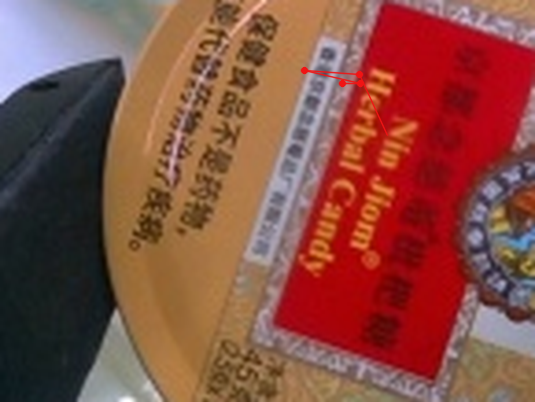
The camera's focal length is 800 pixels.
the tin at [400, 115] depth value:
3 in
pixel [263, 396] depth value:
3 in
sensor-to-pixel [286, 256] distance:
3 in
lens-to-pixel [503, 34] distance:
3 in
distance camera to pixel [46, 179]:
3 in
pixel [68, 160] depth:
3 in
